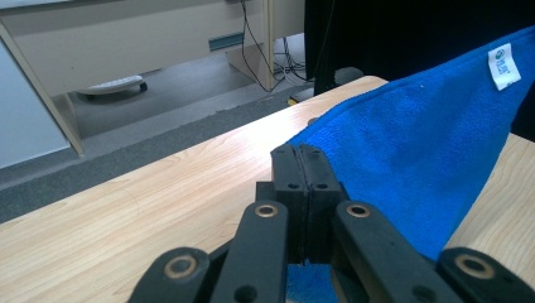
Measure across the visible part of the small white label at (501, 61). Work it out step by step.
True size ≈ 3.2 cm
Edge pixels: (497, 48), (509, 85)
Apparent size = √((509 − 497)² + (85 − 48)²) = 39 px
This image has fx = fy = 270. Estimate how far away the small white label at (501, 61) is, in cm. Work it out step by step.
Depth = focal length × true size ÷ apparent size = 270 × 3.2 ÷ 39 = 22.2 cm
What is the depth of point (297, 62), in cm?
208.9
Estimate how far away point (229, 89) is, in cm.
185.3
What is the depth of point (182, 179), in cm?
41.5
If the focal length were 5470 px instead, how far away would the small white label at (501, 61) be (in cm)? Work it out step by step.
Depth = focal length × true size ÷ apparent size = 5470 × 3.2 ÷ 39 = 448.8 cm
